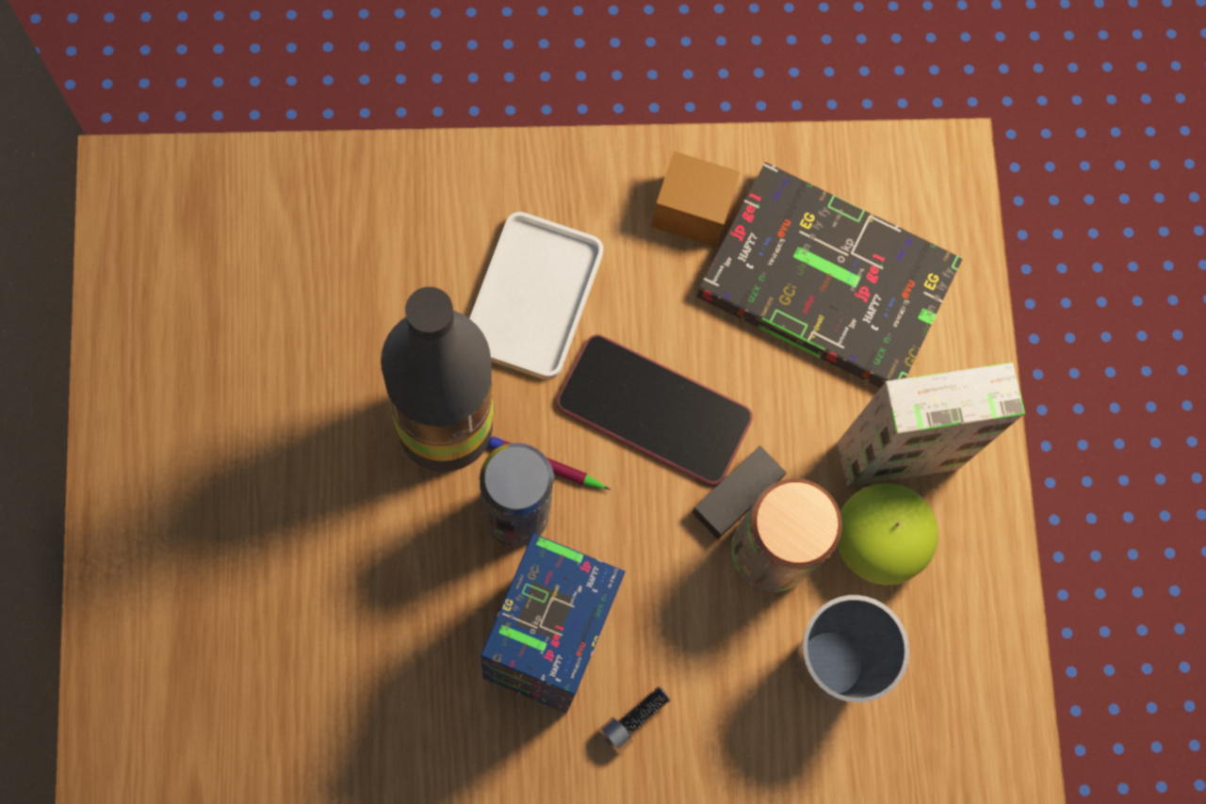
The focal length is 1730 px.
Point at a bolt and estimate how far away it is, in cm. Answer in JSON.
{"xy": [632, 720], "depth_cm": 130.1}
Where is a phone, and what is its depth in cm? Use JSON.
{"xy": [654, 410], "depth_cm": 137.4}
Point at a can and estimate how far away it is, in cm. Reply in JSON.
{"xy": [515, 493], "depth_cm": 122.2}
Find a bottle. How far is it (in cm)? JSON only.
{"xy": [438, 382], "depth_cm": 115.4}
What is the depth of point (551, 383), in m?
1.38
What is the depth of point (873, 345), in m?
1.38
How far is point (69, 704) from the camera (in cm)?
129.9
